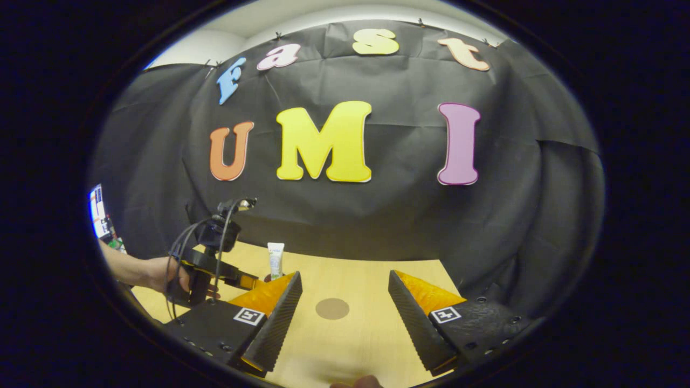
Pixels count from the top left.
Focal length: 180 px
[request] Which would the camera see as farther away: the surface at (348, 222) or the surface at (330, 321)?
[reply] I think the surface at (348, 222).
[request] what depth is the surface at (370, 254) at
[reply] 71.3 cm.
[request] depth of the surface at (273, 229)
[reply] Close to 71.3 cm.
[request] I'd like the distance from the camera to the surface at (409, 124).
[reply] Somewhere near 57.9 cm.
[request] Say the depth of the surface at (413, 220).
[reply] It's roughly 65.2 cm from the lens.
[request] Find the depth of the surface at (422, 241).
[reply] Maybe 66.5 cm.
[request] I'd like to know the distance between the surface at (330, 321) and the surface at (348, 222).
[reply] Approximately 43.4 cm.
